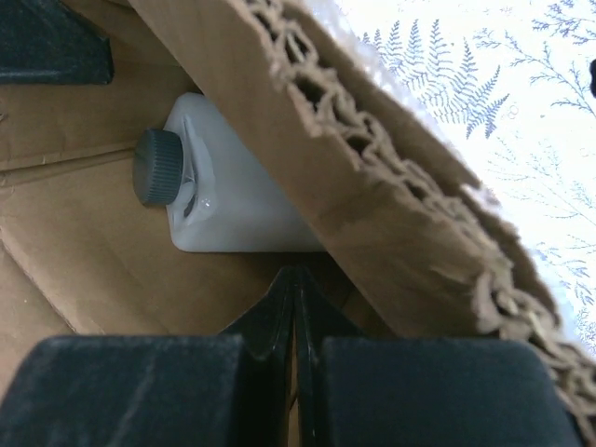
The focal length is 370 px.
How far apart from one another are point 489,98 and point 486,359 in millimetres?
367

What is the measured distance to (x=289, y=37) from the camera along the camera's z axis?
0.07 m

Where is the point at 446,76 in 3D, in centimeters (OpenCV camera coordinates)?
(13.6, -13.8, 33.3)

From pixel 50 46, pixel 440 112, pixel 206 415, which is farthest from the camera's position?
pixel 440 112

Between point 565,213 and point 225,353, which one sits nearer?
point 225,353

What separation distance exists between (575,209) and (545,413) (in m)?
0.39

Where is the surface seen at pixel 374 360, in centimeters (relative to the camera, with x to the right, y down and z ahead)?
(0.7, 1.2, 3.2)

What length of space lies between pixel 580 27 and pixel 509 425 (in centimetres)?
45.3

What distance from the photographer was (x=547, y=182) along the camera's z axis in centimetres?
33.7

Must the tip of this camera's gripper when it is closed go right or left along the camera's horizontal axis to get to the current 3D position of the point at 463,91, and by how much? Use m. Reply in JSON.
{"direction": "right", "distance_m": 0.153}

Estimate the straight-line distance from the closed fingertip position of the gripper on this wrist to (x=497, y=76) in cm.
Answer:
30.9

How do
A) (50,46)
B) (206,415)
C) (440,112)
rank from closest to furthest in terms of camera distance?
(206,415) → (50,46) → (440,112)

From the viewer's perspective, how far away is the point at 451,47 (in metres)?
0.34

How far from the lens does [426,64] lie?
332mm

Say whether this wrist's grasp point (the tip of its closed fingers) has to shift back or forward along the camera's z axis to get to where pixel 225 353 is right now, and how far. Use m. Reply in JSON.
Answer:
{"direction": "back", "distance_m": 0.115}

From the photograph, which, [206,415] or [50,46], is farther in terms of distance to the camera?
[50,46]

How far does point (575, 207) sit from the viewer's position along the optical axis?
33.8 centimetres

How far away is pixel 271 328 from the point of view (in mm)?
85

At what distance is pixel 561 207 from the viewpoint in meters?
0.34

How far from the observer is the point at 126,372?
3.2 cm

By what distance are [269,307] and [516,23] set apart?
386 millimetres

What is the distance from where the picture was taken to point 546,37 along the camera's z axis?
342 millimetres

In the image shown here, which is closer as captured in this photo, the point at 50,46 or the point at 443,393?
the point at 443,393

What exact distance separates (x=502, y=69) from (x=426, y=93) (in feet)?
0.26

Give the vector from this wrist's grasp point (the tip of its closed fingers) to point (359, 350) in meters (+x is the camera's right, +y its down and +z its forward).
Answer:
(0.007, -0.008, -0.116)

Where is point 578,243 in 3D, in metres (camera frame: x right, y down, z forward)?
(0.261, 0.015, 0.337)
